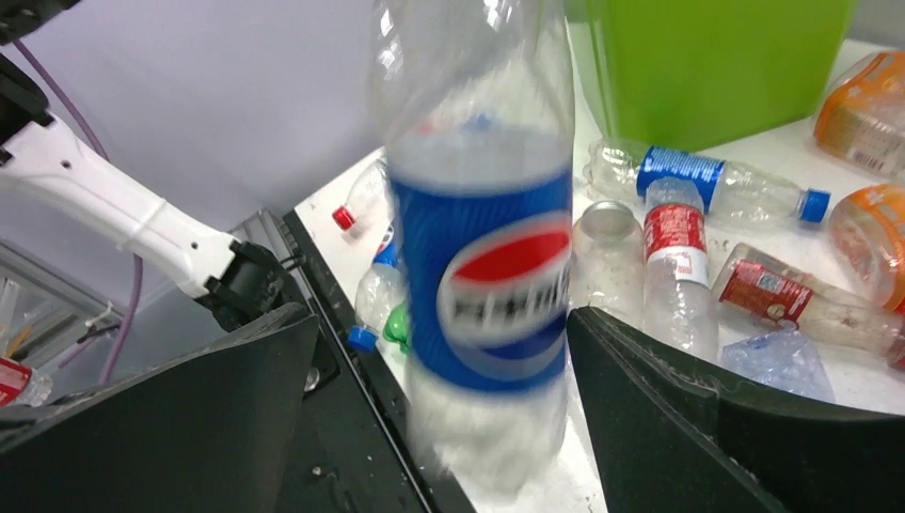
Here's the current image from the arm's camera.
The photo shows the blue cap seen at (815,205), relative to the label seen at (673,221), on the right.
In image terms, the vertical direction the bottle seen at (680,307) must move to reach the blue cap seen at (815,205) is up.
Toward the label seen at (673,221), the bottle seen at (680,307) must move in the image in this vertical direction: up.
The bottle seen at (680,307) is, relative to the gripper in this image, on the right.
